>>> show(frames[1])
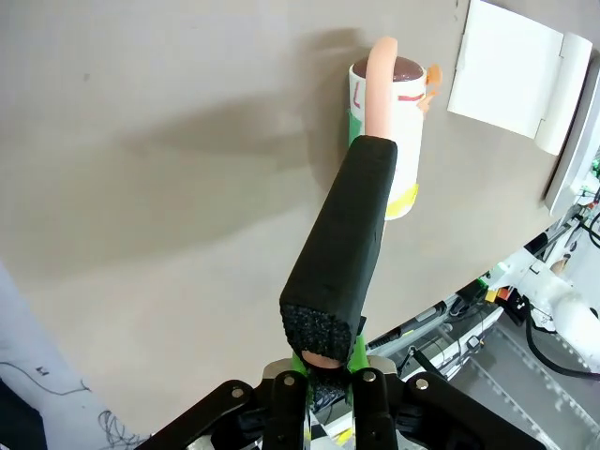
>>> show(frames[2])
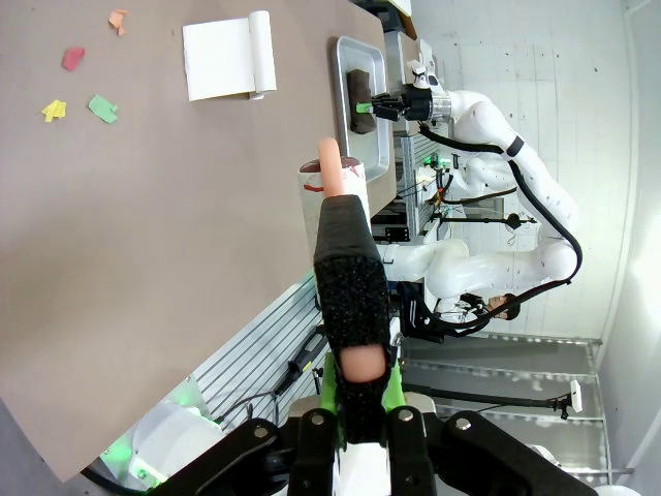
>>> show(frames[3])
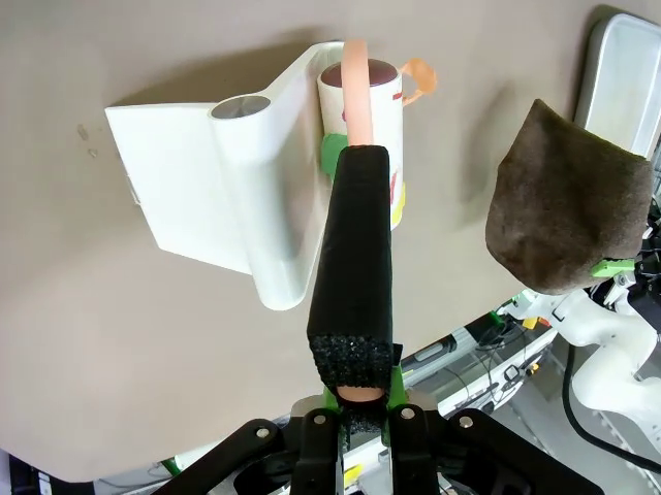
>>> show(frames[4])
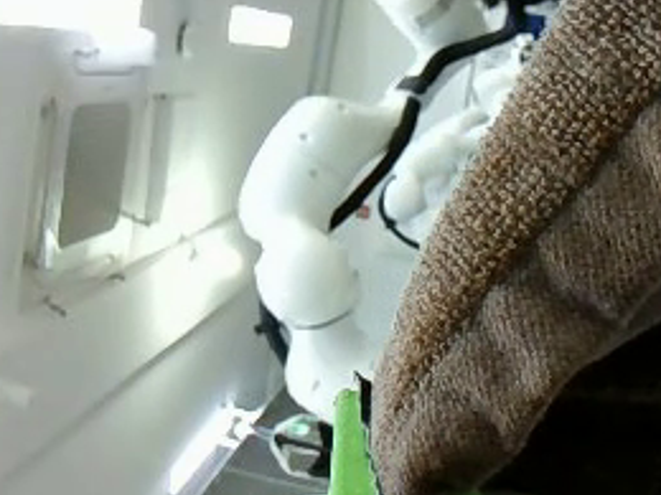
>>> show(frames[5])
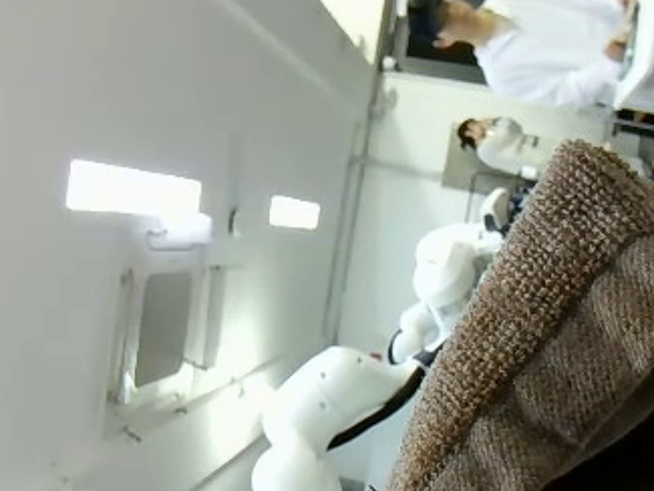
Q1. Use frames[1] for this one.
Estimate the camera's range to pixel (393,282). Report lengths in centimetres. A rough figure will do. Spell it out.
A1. thirty-nine centimetres

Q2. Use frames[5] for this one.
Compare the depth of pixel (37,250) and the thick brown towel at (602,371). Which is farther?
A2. pixel (37,250)

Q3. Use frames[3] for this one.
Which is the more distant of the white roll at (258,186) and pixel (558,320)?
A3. pixel (558,320)

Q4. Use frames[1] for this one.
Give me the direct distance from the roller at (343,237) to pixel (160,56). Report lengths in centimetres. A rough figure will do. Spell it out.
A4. twelve centimetres

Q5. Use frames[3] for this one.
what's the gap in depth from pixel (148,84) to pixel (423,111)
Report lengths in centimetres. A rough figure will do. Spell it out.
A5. nine centimetres

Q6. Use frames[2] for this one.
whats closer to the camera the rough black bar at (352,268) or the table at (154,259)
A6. the rough black bar

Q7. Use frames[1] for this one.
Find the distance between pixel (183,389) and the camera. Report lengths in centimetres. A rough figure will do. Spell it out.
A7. thirty centimetres

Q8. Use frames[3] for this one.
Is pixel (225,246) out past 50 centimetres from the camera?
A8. no

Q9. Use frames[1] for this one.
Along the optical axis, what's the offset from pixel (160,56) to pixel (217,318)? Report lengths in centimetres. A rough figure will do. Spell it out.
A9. thirteen centimetres

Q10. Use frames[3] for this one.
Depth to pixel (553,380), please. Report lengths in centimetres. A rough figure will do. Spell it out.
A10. two hundred seventy-six centimetres

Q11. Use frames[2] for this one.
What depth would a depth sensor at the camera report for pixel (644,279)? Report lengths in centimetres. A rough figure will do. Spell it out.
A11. two hundred sixty-five centimetres

